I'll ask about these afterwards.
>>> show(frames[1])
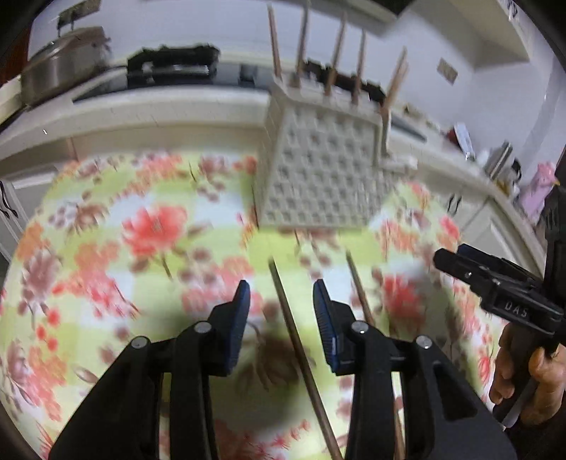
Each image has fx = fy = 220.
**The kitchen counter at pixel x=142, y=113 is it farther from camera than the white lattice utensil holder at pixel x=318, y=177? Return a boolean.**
true

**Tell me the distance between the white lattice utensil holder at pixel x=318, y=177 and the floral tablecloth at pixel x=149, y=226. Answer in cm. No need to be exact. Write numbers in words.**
eighteen centimetres

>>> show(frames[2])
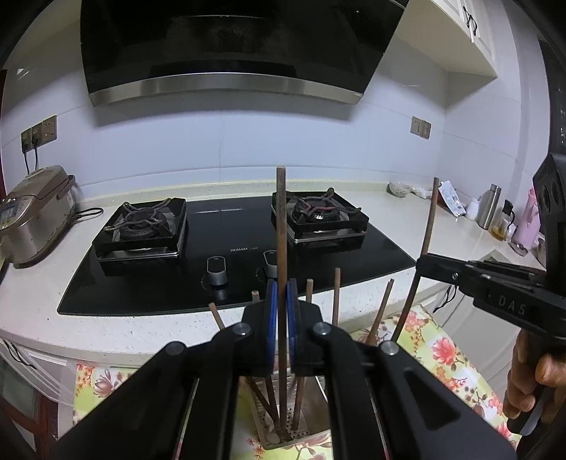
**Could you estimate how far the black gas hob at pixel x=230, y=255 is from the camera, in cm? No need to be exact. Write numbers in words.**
forty-four centimetres

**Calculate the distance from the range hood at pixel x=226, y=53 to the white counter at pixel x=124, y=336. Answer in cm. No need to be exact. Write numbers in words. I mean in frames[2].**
sixty-seven centimetres

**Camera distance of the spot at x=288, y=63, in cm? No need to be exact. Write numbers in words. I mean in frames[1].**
sixty-five centimetres

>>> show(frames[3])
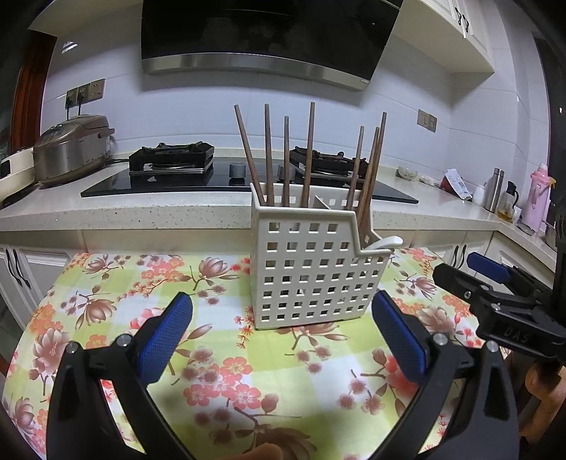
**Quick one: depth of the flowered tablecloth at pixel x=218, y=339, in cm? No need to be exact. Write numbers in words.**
twenty-one centimetres

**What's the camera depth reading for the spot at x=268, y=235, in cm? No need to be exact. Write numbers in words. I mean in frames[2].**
fifty-three centimetres

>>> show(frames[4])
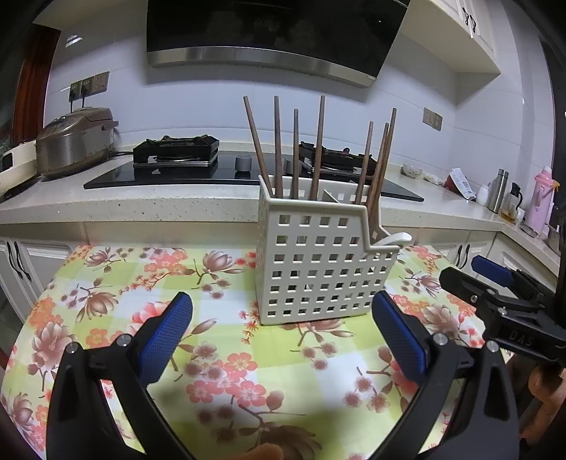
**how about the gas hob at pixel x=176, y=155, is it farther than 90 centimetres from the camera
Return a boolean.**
false

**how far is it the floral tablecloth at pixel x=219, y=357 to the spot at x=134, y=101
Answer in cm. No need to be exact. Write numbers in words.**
ninety-eight centimetres

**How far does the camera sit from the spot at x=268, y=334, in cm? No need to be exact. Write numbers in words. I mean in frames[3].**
twenty-three centimetres

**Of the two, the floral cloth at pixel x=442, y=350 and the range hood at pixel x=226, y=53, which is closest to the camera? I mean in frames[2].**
the floral cloth

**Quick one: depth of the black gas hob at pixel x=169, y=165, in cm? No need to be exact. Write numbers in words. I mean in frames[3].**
forty-seven centimetres

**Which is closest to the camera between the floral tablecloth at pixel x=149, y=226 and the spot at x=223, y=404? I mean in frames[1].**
the spot at x=223, y=404

